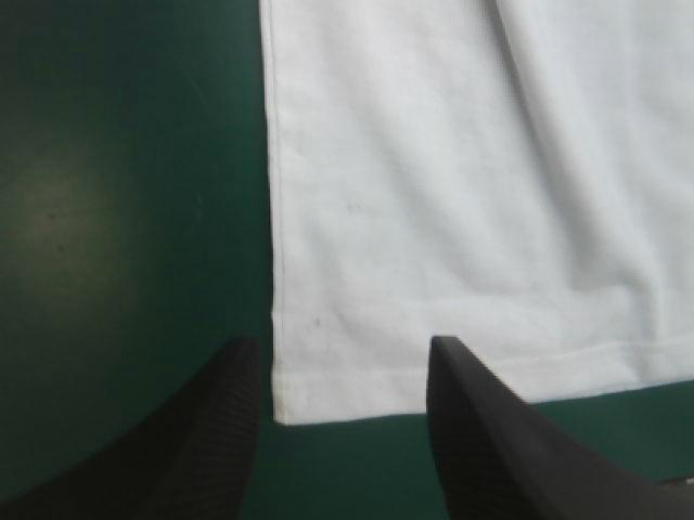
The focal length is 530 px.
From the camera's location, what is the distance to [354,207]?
215 mm

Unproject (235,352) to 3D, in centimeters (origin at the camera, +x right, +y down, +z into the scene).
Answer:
(-2.1, 2.3, 10.5)

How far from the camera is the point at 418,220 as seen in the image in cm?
21.9

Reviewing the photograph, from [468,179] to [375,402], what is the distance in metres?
0.10

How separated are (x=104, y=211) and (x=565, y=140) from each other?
0.18 metres

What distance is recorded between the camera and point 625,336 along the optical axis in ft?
0.77

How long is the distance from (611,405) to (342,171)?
0.16m

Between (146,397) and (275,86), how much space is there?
136 millimetres

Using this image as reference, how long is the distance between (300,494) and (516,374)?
10.8cm

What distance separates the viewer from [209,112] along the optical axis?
8.01 inches

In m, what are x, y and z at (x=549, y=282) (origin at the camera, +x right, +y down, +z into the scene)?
(0.087, 0.021, 0.228)

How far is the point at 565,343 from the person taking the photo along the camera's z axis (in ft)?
0.77

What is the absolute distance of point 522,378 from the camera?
0.23 m

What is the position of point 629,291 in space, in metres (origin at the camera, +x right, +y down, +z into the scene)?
(0.123, 0.025, 0.232)

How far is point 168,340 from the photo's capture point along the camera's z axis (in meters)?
0.22

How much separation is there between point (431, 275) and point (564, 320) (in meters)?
0.06

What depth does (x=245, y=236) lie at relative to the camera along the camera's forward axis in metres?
0.21

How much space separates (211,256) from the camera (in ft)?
0.70
